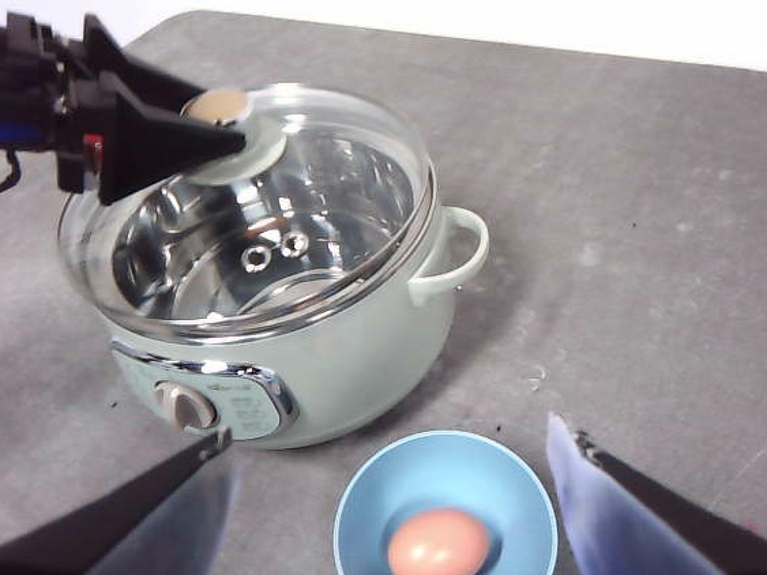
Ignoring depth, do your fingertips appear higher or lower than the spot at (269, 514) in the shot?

higher

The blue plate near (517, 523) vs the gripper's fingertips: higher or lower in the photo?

lower

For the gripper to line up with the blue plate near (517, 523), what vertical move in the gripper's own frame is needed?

down by 16.8 cm

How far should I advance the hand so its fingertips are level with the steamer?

21.8 cm

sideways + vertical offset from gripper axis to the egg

right by 2.3 cm and down by 16.7 cm

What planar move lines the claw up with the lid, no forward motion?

left by 6.0 cm and up by 0.8 cm

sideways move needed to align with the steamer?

left by 2.2 cm

